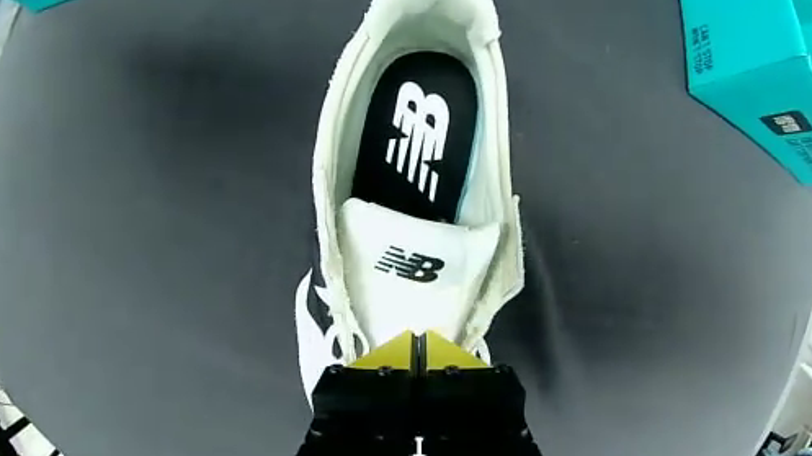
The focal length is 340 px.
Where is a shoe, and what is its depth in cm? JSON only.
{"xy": [407, 254], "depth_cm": 12.3}
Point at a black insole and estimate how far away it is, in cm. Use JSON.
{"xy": [419, 129], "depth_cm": 17.3}
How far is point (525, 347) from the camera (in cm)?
23.1
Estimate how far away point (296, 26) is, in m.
0.20
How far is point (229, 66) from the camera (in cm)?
20.2
